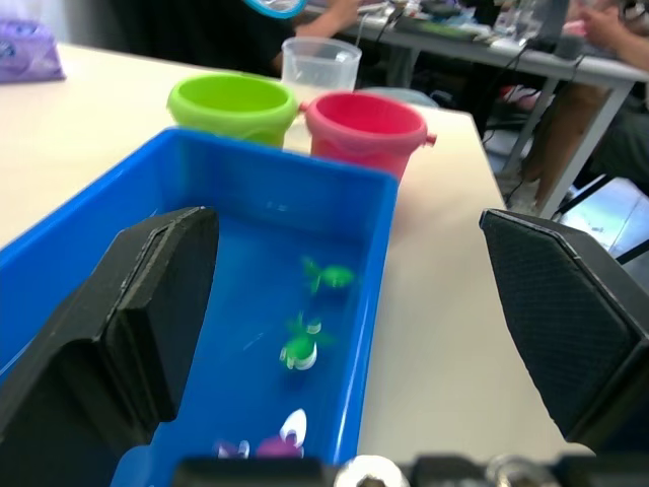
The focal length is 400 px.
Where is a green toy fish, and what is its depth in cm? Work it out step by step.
Location: (335, 276)
Edge pixels: (309, 276), (347, 268)
Span in the image = sqrt((347 - 309)^2 + (276 - 268)^2) = 39 px
True span ≈ 3.0 cm
Distance from the camera = focal length * true span / span in the image = 400 * 3.0 / 39 = 30.8 cm
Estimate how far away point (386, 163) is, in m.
0.37
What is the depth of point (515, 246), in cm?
8.4
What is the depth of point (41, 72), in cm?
56.4
